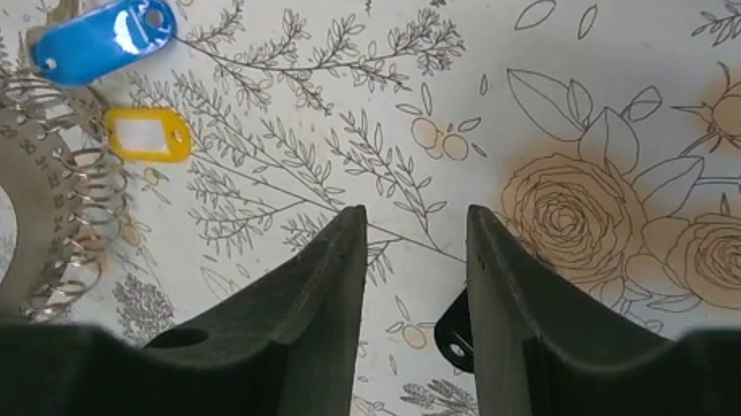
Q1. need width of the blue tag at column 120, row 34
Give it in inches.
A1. 0.8in wide.

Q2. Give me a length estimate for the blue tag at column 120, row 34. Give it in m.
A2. close to 0.047m

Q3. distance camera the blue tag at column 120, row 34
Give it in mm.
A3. About 212mm from the camera.

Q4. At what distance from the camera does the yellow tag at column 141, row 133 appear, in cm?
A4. Roughly 25.8cm.

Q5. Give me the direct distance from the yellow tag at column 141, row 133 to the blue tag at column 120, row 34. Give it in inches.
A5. That's roughly 2.3in.

